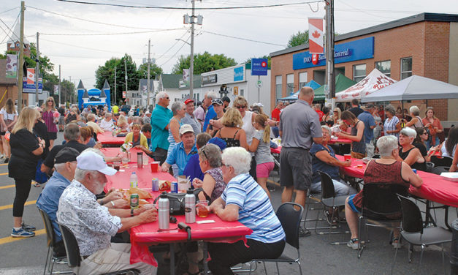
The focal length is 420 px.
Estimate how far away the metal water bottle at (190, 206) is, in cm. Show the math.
Edge pixels: (190, 190), (190, 223)
Actual span ≈ 30.4 cm
Span in the image = 223 − 190 = 33 px
Distance = focal length × actual span ÷ span in the image = 420 × 30.4 ÷ 33 = 386.9 cm
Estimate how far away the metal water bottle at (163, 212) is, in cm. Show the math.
Edge pixels: (163, 193), (163, 230)
Actual span ≈ 31.5 cm
Span in the image = 230 − 193 = 37 px
Distance = focal length × actual span ÷ span in the image = 420 × 31.5 ÷ 37 = 357.6 cm
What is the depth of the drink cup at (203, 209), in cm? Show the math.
Edge pixels: (202, 201), (202, 217)
Actual span ≈ 16.1 cm
Span in the image = 217 − 201 = 16 px
Distance = focal length × actual span ÷ span in the image = 420 × 16.1 ÷ 16 = 422.6 cm
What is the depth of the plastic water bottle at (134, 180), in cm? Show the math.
Edge pixels: (133, 171), (133, 187)
Actual span ≈ 22.3 cm
Span in the image = 187 − 171 = 16 px
Distance = focal length × actual span ÷ span in the image = 420 × 22.3 ÷ 16 = 585.4 cm
